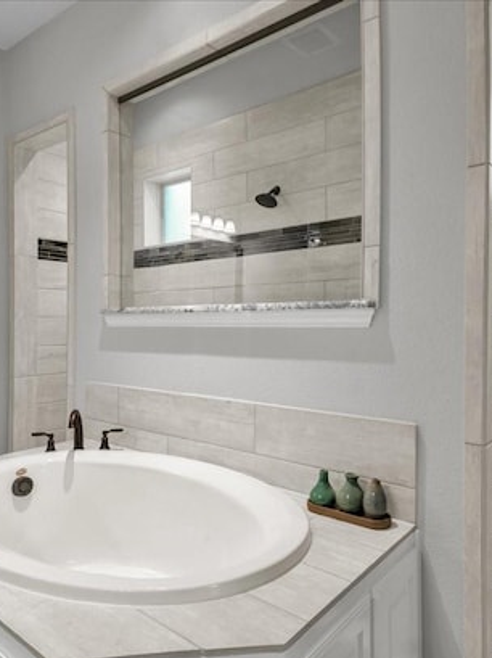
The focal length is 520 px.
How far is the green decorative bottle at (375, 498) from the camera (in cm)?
150.3
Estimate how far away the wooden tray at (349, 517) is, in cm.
149.8
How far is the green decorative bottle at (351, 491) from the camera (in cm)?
152.9
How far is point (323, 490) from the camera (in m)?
1.589
